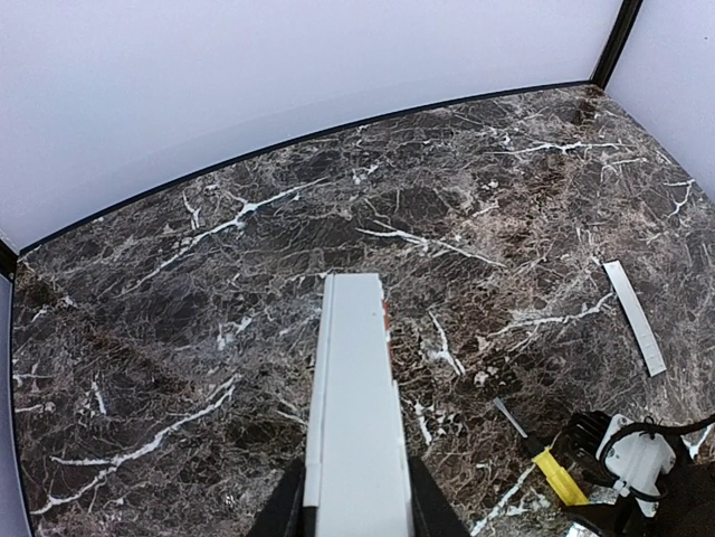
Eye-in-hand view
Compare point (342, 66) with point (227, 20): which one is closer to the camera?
point (227, 20)
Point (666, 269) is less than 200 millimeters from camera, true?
Nope.
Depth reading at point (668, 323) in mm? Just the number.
358
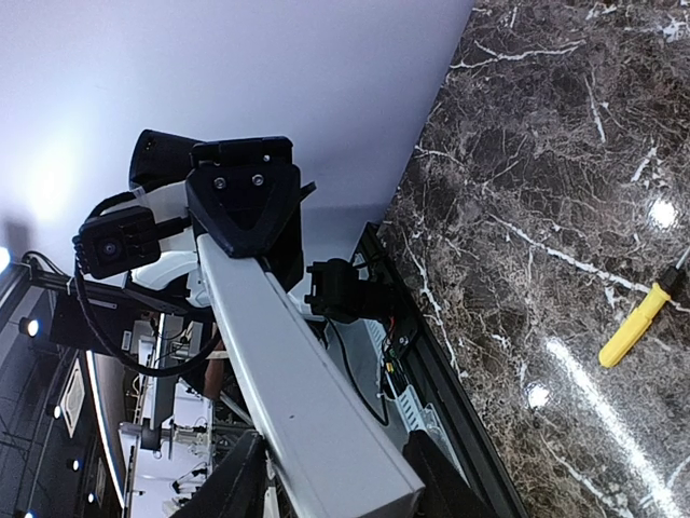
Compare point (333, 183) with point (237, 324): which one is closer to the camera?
point (237, 324)
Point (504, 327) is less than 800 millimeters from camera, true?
Yep.
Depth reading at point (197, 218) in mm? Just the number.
187
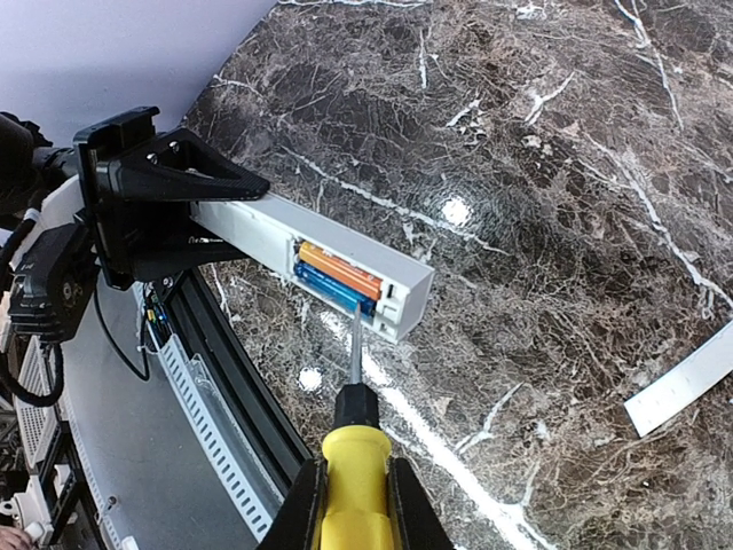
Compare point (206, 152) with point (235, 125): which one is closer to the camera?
point (206, 152)
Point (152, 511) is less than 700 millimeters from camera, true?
Yep.
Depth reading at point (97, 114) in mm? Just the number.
502
